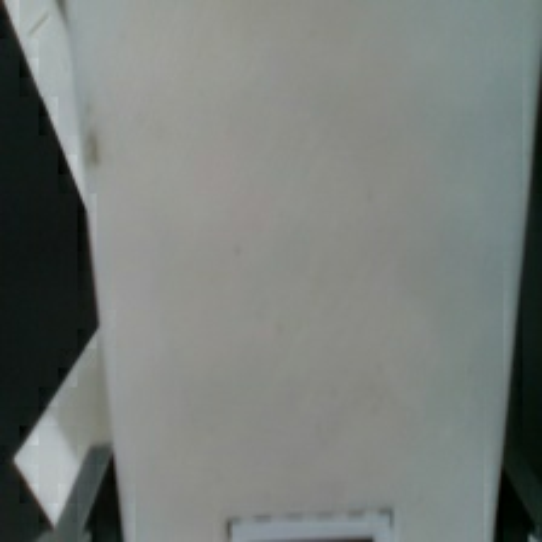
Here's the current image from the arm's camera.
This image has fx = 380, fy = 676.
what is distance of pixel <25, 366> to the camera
It's 23.5 cm away.
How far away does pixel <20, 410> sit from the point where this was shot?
Roughly 23.9 cm from the viewpoint.
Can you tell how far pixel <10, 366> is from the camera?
23.5 cm from the camera.
